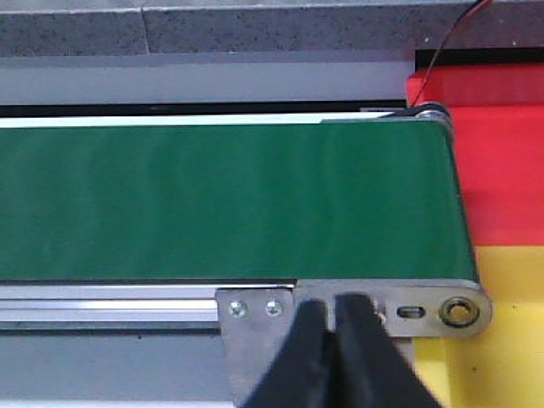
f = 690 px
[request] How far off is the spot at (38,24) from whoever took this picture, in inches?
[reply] 22.9 in.
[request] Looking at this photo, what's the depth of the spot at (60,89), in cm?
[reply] I'd say 63.2 cm.
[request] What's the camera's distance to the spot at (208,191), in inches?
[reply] That's 14.2 in.
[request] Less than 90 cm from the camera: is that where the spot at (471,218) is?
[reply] Yes
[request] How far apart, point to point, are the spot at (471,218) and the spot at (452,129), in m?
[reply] They're about 0.062 m apart.
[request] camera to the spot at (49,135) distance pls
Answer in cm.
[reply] Maybe 43.4 cm.
